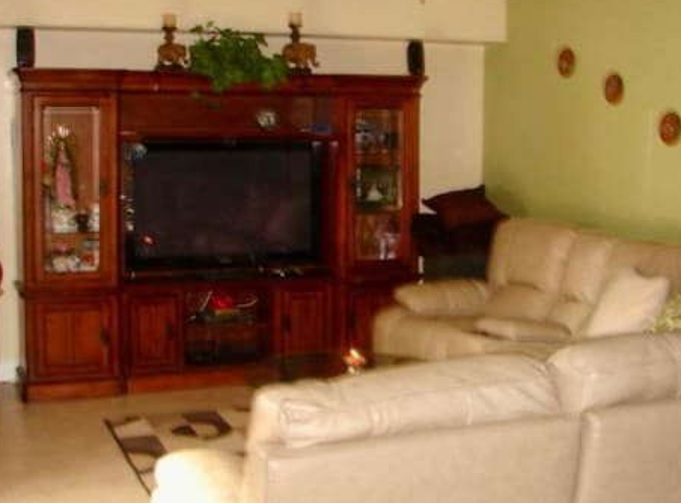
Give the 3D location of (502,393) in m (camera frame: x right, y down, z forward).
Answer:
(0.38, 0.33, 2.46)

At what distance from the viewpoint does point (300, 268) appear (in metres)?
6.41

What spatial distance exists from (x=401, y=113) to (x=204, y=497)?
4.26 meters

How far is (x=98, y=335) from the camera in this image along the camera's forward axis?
588 centimetres

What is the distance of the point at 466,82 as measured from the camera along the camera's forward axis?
7.15 metres

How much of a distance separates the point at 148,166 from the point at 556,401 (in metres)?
4.00

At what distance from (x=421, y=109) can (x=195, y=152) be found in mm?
1716

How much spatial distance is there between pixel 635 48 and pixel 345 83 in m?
1.69

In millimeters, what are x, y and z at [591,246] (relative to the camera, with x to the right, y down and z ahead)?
(1309, -29, 5449)

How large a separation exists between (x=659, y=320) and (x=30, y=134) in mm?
3438

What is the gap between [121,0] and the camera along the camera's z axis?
5.95m

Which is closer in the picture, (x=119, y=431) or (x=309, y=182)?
(x=119, y=431)

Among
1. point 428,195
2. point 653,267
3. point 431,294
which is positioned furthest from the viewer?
point 428,195

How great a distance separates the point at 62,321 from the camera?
5814 millimetres

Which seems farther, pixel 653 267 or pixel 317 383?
pixel 653 267

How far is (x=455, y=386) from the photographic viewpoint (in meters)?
2.42

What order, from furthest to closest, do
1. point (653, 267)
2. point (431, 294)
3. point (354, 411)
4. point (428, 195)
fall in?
point (428, 195)
point (431, 294)
point (653, 267)
point (354, 411)

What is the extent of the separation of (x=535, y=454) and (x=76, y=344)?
156 inches

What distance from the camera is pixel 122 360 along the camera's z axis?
5959mm

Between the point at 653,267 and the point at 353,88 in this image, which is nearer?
the point at 653,267

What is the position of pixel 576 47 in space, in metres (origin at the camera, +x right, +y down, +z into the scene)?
(1.42, -1.23, 6.25)

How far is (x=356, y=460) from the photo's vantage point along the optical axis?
2219 millimetres

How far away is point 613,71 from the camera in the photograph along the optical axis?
5952 mm
